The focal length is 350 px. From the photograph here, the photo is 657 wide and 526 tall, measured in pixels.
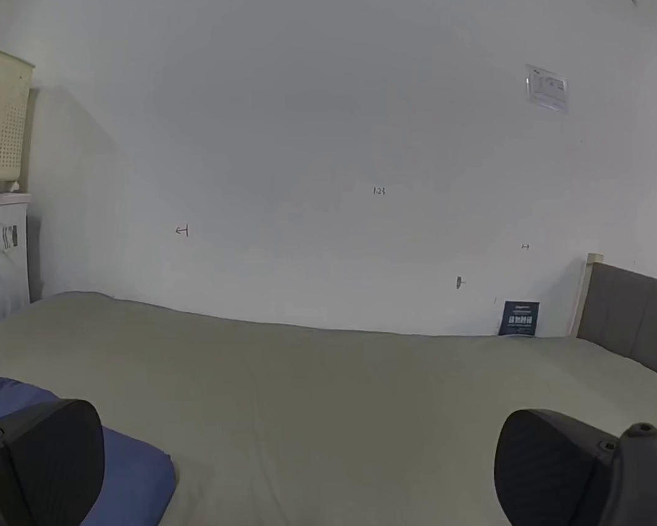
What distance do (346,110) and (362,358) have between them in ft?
2.545

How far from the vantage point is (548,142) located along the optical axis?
115.7 cm

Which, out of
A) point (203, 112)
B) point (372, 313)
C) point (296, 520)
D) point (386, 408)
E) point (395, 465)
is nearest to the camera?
point (296, 520)

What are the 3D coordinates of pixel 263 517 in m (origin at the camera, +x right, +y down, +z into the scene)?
(-0.080, 0.339, 0.384)

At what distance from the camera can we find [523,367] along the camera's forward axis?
921 millimetres

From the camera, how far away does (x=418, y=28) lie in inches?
41.22

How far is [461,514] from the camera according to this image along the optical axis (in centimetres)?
40.8

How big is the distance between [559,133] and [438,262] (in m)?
0.748

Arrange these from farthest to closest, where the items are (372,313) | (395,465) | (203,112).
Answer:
(372,313) → (203,112) → (395,465)

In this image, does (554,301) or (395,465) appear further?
(554,301)

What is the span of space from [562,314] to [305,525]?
4.508 feet

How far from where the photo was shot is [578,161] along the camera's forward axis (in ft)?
3.875

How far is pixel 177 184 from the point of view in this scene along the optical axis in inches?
42.55

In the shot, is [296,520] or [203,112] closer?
[296,520]

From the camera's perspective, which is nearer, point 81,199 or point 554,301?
point 81,199

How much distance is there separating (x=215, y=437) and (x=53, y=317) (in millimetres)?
691

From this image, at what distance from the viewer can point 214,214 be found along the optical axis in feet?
3.639

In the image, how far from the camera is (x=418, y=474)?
500 mm

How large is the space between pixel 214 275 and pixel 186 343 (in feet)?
1.074

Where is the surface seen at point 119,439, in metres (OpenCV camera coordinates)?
(-0.296, 0.262, 0.408)

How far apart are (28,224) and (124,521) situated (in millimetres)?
1308

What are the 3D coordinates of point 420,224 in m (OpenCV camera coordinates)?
(0.314, -0.131, 1.170)

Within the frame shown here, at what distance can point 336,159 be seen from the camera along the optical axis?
1.111 metres
